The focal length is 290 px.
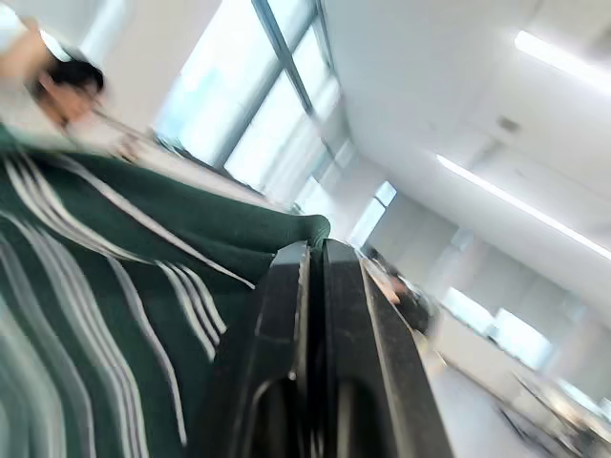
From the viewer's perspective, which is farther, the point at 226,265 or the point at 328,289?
the point at 226,265

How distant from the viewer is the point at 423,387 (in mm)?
56

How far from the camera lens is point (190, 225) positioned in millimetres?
113

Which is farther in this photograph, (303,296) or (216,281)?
(216,281)

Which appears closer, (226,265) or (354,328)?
(354,328)

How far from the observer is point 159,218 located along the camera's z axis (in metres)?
0.114

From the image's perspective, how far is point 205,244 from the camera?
0.364 ft

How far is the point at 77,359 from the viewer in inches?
5.21

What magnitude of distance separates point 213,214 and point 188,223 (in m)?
0.011

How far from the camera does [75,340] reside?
0.432 ft

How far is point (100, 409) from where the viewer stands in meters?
0.132

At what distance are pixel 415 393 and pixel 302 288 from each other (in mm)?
31

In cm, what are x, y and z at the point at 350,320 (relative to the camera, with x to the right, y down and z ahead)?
(0.9, 1.6, 6.0)

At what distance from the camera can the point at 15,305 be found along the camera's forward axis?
132 mm

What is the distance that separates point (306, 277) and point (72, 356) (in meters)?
0.130

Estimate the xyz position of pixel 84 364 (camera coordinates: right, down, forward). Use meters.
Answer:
(-0.101, 0.055, 0.132)

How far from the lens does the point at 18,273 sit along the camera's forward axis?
0.129 metres

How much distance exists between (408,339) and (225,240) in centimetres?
7.5

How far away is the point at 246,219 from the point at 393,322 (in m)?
0.067

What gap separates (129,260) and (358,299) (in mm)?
97

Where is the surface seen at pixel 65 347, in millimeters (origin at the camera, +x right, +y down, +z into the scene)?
(-110, 48, 133)
